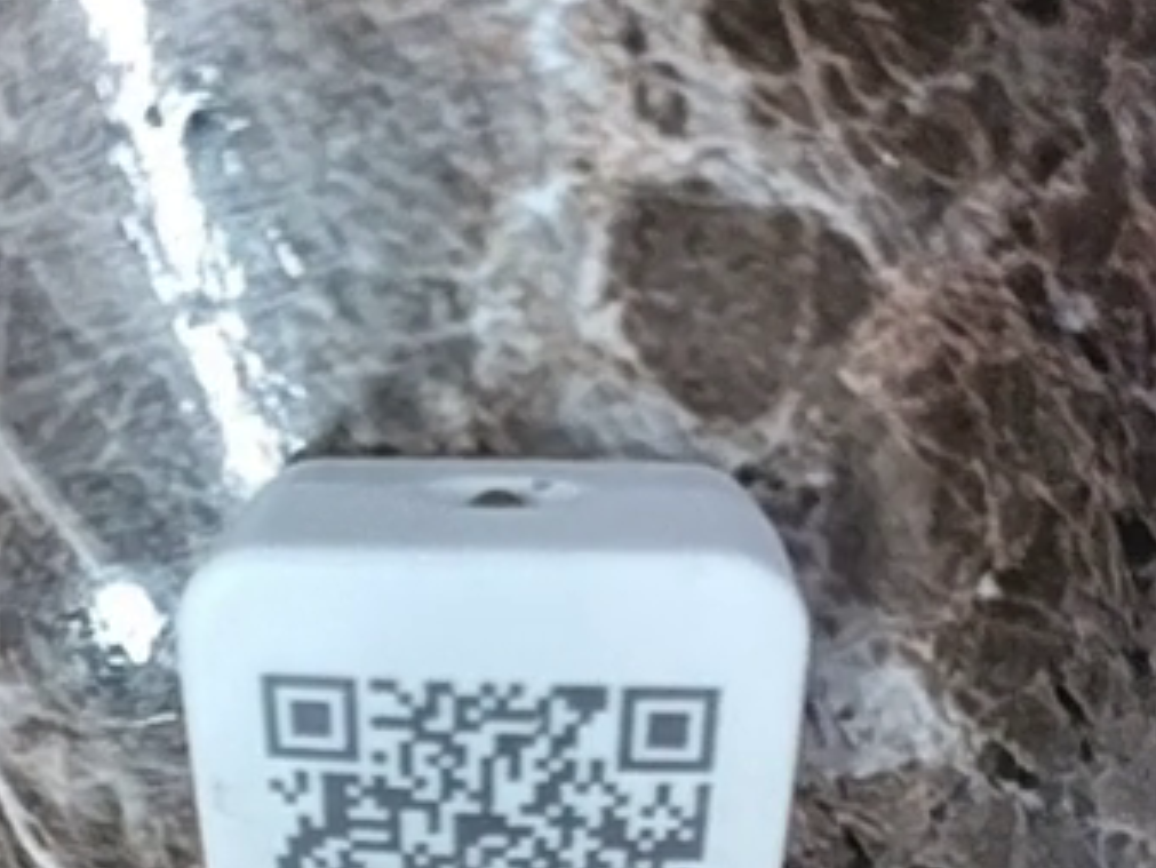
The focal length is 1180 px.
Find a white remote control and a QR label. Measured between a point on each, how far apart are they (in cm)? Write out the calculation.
White remote control: at (492, 698), depth ≈ 6.1 cm
QR label: at (492, 842), depth ≈ 6.3 cm
Gap in the image plane ≈ 0.9 cm
Depth gap = 6.3 - 6.1 = 0.2 cm
Straight-line distance = sqrt(gap in the image plane^2 + depth gap^2) = sqrt(0.9^2 + 0.2^2) = 0.9 cm
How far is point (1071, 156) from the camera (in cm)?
6.9
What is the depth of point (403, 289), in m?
0.077
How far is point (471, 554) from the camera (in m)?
0.060
